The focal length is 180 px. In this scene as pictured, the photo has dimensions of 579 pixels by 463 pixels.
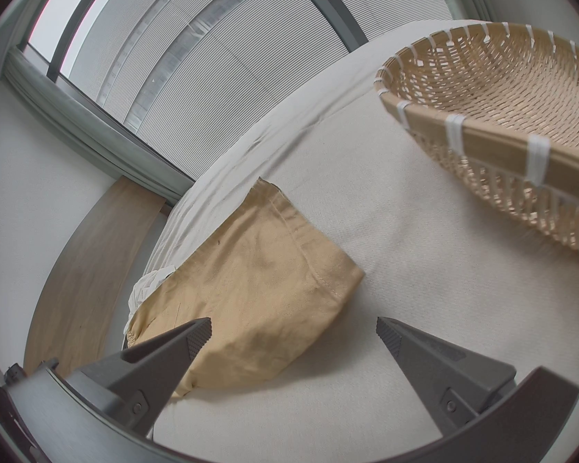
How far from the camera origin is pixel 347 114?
26.3cm

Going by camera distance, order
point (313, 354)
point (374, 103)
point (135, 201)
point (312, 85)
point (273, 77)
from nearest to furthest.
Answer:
point (313, 354) → point (374, 103) → point (312, 85) → point (273, 77) → point (135, 201)

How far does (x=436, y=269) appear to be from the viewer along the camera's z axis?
8.9 centimetres

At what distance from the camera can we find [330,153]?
233 mm

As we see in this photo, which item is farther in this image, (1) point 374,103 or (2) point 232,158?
(2) point 232,158

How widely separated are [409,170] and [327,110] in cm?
26.7

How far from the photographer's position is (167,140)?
979 millimetres

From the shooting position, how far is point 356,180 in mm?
176

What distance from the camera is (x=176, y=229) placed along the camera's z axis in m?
0.678

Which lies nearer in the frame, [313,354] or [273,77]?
[313,354]

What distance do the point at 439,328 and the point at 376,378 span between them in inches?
1.85

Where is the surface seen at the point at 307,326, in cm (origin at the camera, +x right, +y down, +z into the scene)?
(1.0, 5.7, 9.9)

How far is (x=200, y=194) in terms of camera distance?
70.8 centimetres

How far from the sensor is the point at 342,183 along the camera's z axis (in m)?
0.188

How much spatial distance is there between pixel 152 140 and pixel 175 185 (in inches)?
14.47

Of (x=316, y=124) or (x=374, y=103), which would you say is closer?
(x=374, y=103)

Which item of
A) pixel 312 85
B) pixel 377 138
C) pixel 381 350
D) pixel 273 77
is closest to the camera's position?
pixel 381 350

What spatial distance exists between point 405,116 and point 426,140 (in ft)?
0.051

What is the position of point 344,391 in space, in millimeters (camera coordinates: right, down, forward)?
(35, 104, 88)

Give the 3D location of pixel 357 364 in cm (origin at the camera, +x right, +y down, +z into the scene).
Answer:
(4.3, 8.5, 9.3)

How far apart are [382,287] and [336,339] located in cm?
4.8

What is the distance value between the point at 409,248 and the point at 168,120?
4.491 feet

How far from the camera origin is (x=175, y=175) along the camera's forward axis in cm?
107.2
